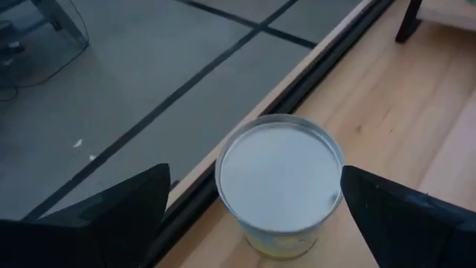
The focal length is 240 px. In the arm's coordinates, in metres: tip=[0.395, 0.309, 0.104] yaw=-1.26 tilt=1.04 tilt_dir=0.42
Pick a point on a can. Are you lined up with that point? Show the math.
Can: pixel (280, 164)
Spot straight below the gripper: (263, 188)
Offset right in the picture ≈ 0.009 m
Offset up in the picture ≈ 0.013 m
Picture right, in the arm's axes = (cos(yaw), sin(yaw)) = (cos(-1.26), sin(-1.26)) = (0.306, -0.952)
Picture up, in the arm's axes = (-sin(yaw), cos(yaw)) = (0.952, 0.306)
Move = offset right × picture right + offset up × picture up = 0.009 × (0.306, -0.952) + 0.013 × (0.952, 0.306) = (0.015, -0.005) m
New position = tip + move = (0.395, 0.309) + (0.015, -0.005) = (0.410, 0.304) m
Length of the move = √(0.015² + (-0.005)²) = 0.016 m
Lined up (within 0.02 m)? 0.016 < 0.02, so yes
